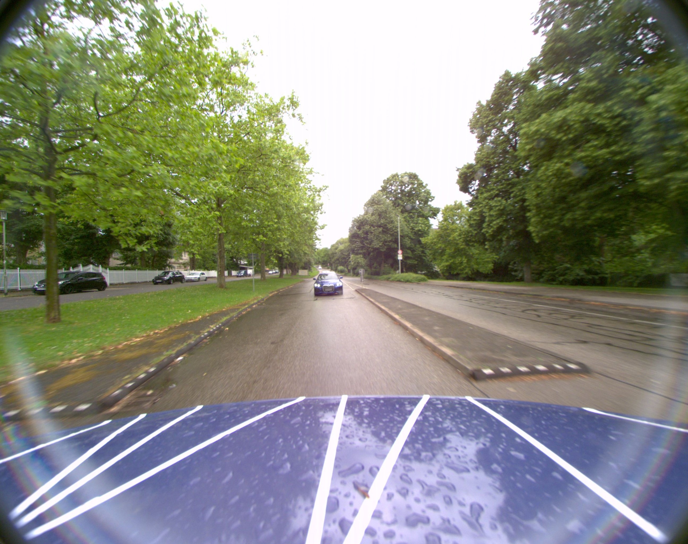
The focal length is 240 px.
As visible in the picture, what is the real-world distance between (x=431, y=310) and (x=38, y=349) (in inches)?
414

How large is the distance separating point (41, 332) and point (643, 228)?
95.4 feet

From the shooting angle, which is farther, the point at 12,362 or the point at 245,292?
the point at 245,292

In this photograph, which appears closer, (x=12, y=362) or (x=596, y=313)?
(x=12, y=362)

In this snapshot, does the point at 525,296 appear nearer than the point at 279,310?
No

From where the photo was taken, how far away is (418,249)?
1555 inches

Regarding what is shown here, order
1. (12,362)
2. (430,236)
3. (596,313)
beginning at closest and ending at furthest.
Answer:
1. (12,362)
2. (596,313)
3. (430,236)

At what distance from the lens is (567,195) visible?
12.1 meters

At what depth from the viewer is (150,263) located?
36.9 m

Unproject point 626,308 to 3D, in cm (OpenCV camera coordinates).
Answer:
(1089, 130, 937)

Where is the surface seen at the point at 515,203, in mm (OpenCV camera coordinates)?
(11641, -4892, 16568)

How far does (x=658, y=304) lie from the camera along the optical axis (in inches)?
367

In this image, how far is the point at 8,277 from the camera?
17.0 meters

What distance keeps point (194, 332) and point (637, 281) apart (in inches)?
1232

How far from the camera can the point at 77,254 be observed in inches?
998

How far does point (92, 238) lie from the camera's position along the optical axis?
26.7 m

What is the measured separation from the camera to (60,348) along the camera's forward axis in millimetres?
5230

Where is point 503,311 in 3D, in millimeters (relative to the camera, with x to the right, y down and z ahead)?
(5992, 1372, 9140)

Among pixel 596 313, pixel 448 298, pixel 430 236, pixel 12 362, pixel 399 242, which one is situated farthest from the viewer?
pixel 399 242

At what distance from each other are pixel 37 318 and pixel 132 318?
276 cm

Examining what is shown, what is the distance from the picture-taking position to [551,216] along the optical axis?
1251cm

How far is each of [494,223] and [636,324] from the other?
11.2m

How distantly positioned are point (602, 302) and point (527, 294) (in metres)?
3.68
